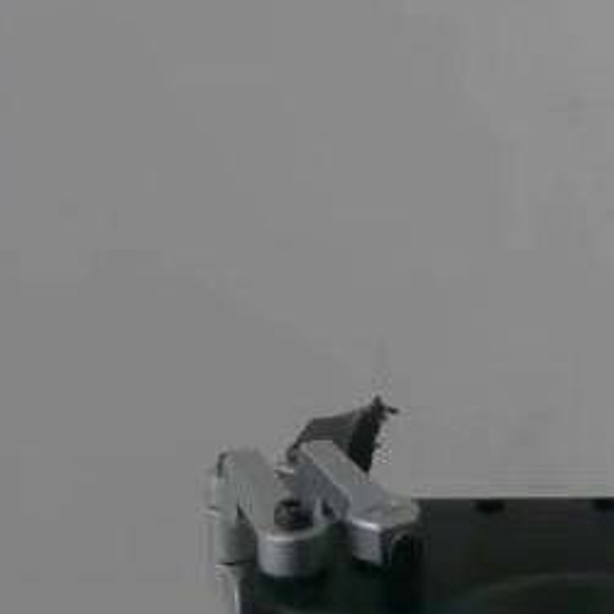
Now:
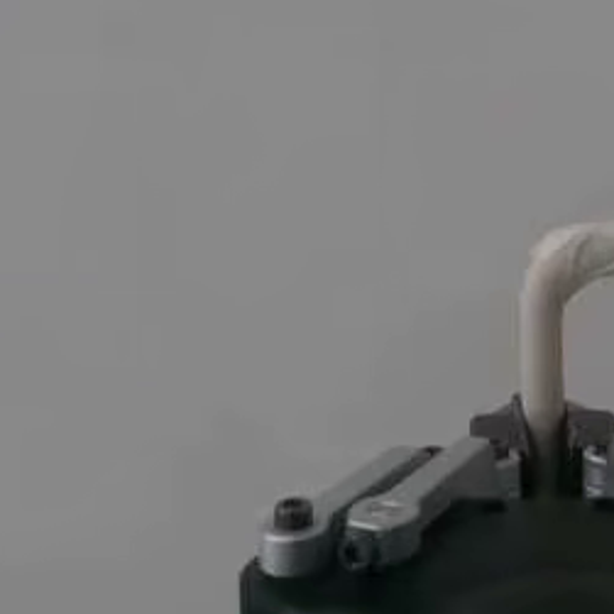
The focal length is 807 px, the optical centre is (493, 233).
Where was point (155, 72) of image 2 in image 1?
out of view
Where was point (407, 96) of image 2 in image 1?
[50, 206]
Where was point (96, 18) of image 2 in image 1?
out of view
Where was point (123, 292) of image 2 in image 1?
out of view
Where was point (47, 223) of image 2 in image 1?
out of view
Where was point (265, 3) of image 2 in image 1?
out of view
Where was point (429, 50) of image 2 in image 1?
[71, 165]
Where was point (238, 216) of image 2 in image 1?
out of view
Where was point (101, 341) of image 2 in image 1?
out of view
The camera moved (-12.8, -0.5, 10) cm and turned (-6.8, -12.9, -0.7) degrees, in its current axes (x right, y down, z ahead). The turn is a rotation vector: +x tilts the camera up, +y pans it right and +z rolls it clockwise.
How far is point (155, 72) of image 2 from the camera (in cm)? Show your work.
Same point in image 1: out of view, so can't triangulate
Estimated depth ≈ 55.1 cm
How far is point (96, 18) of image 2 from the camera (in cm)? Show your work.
Same point in image 1: out of view, so can't triangulate
Estimated depth ≈ 54.9 cm
